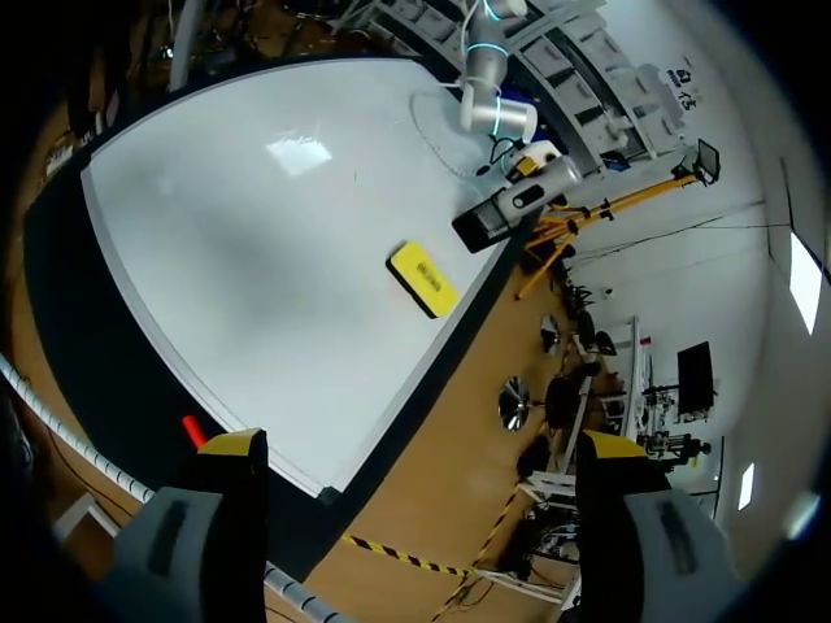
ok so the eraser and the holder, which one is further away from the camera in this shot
the holder
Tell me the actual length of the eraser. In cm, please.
about 11.6 cm
